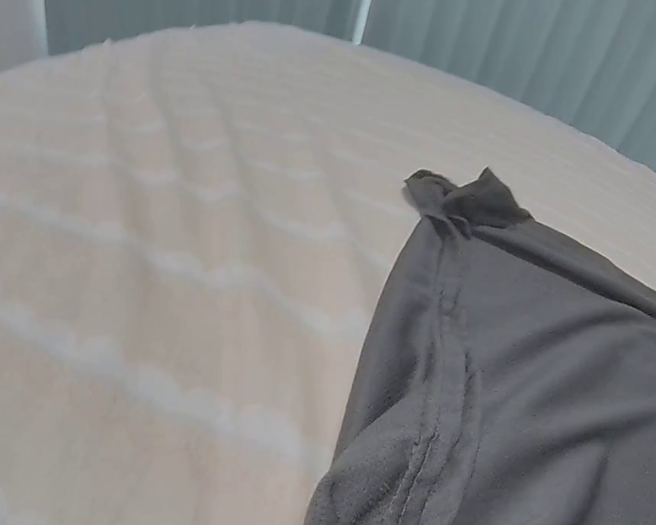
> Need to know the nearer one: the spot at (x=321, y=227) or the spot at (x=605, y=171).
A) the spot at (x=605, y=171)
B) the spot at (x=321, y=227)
B
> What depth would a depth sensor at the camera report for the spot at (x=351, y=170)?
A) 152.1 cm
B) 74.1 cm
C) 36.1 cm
C
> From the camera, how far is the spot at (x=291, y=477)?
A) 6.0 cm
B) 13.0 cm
B
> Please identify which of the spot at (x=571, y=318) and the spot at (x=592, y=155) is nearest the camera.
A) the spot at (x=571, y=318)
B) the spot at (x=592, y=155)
A
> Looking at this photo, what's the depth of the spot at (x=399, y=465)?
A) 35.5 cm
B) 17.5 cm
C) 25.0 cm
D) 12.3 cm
D
